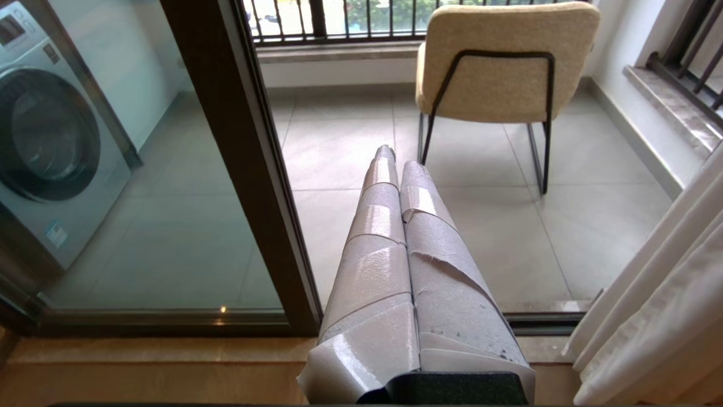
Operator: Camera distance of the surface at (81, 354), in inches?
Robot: Roughly 45.2 in
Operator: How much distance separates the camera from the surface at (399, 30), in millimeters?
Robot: Roughly 2001 mm
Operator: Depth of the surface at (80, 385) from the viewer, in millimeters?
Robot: Roughly 1094 mm
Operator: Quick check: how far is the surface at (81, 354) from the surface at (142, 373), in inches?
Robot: Roughly 8.3 in
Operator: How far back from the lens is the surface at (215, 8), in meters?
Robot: Roughly 0.484 m
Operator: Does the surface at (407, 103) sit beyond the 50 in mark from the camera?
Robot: Yes
